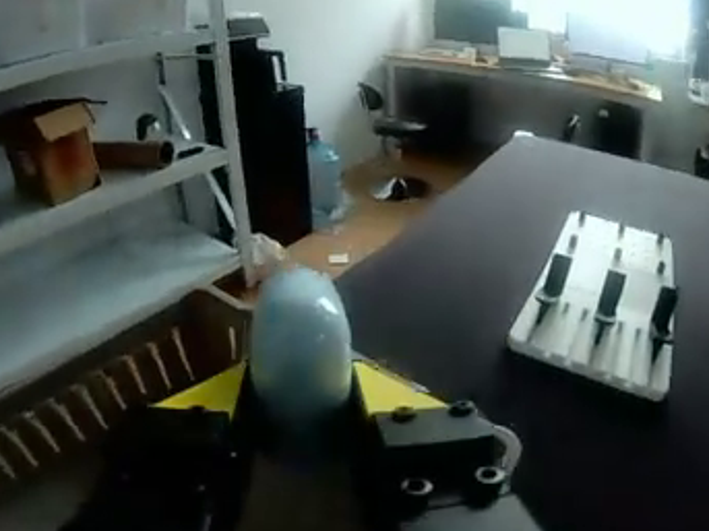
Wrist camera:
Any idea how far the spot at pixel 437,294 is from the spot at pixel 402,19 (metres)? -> 2.77
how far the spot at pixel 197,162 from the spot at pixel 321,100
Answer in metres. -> 1.24
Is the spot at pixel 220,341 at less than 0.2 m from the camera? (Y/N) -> N
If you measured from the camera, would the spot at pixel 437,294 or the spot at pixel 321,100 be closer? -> spot at pixel 437,294
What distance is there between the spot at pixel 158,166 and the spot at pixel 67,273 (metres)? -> 0.68
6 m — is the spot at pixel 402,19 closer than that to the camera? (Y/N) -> Y
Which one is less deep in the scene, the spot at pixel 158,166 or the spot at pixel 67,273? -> spot at pixel 158,166
